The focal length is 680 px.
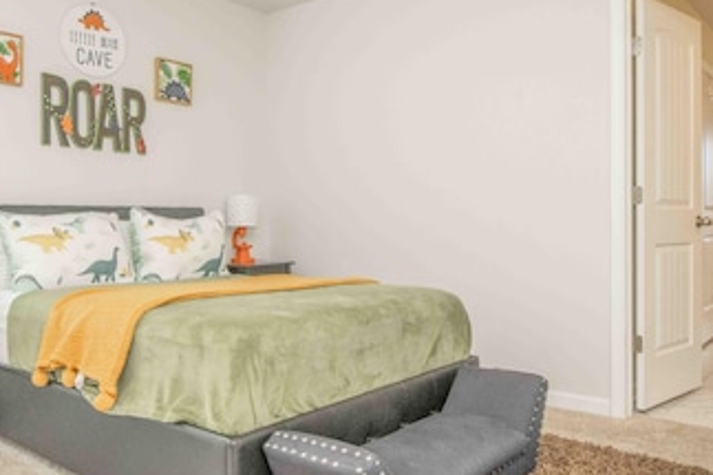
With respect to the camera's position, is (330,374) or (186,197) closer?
(330,374)

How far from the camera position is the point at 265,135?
5.04m

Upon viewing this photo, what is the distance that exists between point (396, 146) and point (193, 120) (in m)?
1.37

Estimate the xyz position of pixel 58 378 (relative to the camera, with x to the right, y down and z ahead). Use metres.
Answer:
(-1.15, 0.54, 2.62)

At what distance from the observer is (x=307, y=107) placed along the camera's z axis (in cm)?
479

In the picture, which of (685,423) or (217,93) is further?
(217,93)

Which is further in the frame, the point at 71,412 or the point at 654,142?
the point at 654,142

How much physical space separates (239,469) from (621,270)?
7.44 feet

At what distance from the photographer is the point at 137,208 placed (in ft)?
12.9

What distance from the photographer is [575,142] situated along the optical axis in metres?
3.60

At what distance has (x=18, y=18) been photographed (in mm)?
3591

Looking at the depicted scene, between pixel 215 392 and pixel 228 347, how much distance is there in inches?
5.3

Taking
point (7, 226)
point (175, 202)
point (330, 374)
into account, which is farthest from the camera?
point (175, 202)

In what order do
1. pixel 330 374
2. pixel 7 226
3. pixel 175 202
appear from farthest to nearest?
pixel 175 202 > pixel 7 226 > pixel 330 374

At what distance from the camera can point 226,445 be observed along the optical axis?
6.51 ft

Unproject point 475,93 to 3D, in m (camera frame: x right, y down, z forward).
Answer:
(0.68, -0.83, 3.95)

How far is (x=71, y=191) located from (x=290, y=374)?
7.53 ft

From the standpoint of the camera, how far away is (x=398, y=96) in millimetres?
4301

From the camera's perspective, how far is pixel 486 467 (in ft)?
7.32

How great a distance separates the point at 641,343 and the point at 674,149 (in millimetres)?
1118

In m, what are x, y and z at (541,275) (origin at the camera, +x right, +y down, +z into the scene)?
(1.00, 0.20, 3.73)

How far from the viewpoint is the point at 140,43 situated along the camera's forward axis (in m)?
4.17

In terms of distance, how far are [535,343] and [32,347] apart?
2512mm
